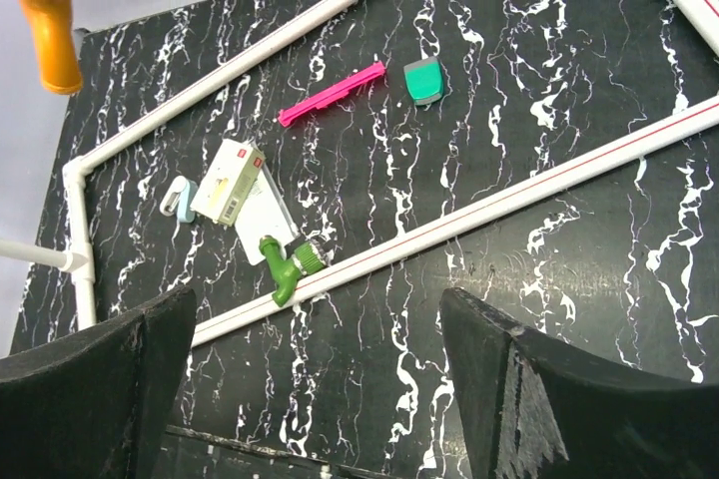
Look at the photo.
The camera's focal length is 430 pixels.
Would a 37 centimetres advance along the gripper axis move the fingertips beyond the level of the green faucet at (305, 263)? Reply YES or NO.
YES
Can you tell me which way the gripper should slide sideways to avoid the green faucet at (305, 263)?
Right
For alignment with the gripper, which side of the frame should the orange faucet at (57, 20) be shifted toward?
Right
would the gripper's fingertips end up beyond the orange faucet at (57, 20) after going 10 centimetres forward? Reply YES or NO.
NO
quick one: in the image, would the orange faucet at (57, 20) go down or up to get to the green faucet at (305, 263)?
Down
